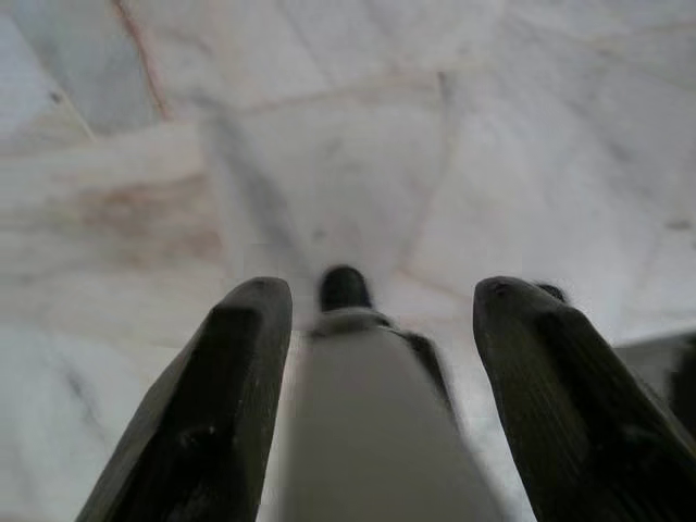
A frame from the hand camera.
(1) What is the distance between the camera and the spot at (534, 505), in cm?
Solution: Approximately 7cm.
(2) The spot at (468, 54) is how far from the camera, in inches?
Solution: It's roughly 24in from the lens.
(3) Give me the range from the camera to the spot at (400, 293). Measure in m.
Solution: 0.62m from the camera.
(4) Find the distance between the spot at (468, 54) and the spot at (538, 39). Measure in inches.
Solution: About 4in.
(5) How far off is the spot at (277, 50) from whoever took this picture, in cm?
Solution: 62cm, roughly.
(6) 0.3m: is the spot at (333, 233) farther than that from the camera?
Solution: yes
